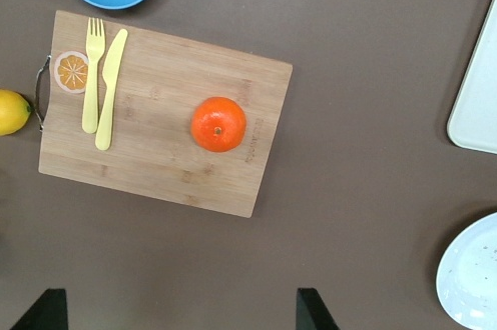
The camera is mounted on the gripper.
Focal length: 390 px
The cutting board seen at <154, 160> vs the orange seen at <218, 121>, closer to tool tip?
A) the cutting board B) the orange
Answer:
B
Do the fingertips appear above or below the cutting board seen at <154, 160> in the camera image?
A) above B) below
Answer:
B
